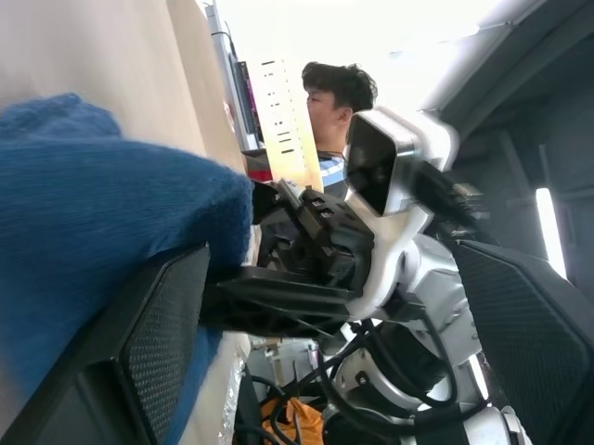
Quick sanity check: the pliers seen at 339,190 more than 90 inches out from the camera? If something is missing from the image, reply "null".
null

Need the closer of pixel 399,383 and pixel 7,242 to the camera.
pixel 7,242

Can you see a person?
yes

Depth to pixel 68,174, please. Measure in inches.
2.9 inches

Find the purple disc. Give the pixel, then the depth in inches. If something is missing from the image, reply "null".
null

